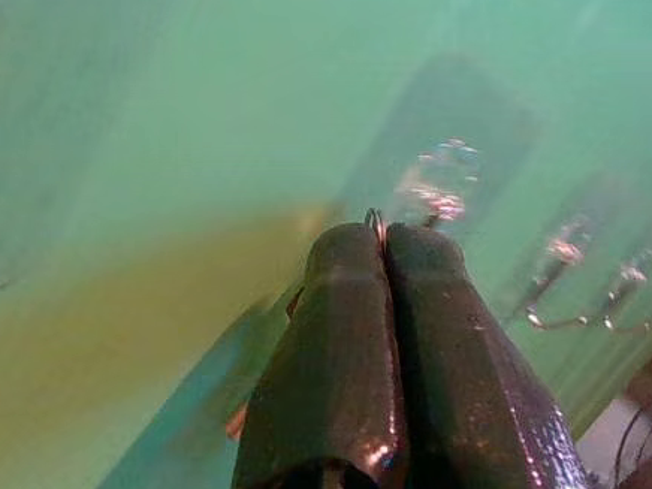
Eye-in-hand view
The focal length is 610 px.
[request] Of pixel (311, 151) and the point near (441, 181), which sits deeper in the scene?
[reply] the point near (441, 181)
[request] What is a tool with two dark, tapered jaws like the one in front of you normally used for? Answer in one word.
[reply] Gripping
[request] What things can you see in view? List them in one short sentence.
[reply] I can see two dark jaws with a thin wire-like piece at their tips, several blurry shiny objects, and a green surface.
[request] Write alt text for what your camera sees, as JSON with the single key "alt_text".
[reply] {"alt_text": "Two dark tapered jaws close together over a green surface, with blurry shiny objects beyond them"}
